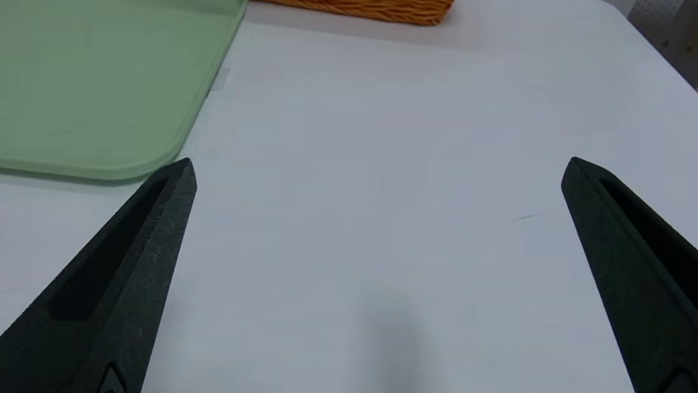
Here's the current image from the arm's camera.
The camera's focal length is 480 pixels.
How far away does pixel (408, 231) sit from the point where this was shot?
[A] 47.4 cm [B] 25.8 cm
[B] 25.8 cm
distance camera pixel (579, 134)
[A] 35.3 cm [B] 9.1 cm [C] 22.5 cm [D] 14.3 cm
[A] 35.3 cm
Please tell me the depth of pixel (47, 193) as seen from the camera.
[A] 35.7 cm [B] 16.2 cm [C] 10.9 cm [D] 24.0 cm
[D] 24.0 cm
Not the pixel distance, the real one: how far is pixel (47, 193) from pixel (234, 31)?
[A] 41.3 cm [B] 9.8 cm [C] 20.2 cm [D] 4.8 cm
[C] 20.2 cm
